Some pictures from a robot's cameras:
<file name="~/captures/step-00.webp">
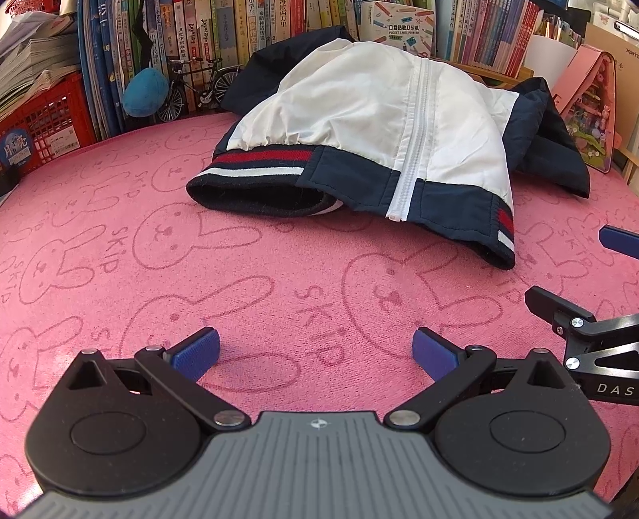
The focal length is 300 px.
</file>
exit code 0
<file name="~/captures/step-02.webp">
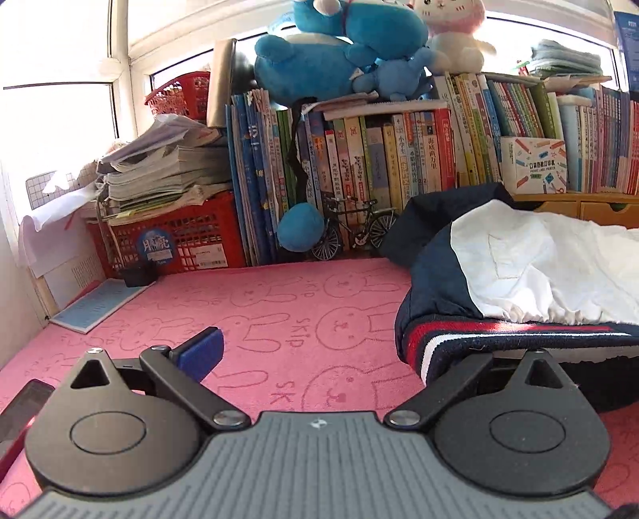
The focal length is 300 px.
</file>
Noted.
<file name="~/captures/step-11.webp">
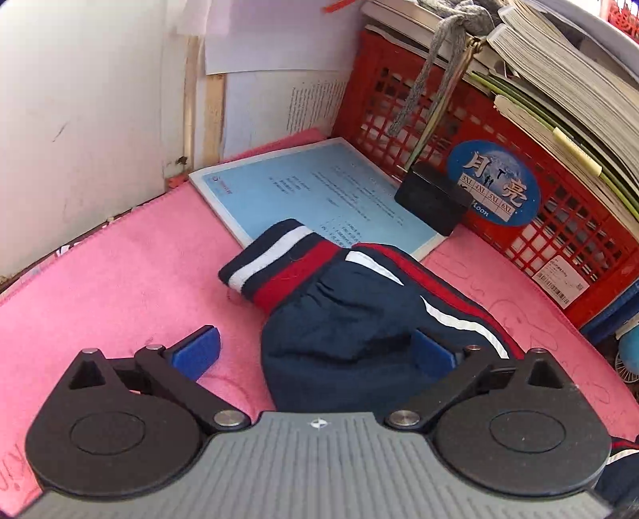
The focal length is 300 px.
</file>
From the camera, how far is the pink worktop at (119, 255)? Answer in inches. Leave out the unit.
6.3
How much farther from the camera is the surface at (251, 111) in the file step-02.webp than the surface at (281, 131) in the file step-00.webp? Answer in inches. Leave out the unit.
7.1
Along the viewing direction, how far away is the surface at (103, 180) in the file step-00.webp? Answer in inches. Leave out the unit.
11.1
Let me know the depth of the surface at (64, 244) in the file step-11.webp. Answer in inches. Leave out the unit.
6.1
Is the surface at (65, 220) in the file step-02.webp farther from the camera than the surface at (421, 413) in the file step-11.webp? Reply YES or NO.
YES
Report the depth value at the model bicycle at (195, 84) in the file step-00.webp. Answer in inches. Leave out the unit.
15.4
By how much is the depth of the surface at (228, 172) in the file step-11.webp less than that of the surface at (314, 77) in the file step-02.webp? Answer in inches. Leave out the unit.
6.9
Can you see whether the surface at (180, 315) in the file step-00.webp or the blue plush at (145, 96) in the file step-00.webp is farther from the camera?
blue plush at (145, 96) in the file step-00.webp
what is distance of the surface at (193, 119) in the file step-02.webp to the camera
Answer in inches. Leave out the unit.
17.6
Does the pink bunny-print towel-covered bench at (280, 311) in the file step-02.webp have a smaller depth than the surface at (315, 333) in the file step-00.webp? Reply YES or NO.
NO
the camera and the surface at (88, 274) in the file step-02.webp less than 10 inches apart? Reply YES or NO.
NO
